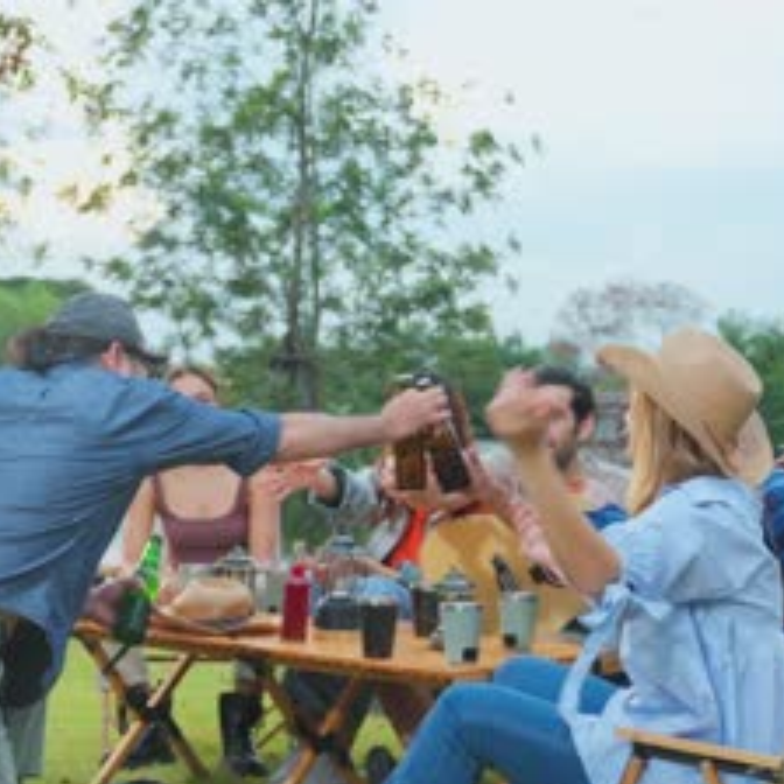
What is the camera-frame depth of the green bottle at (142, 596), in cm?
467.2
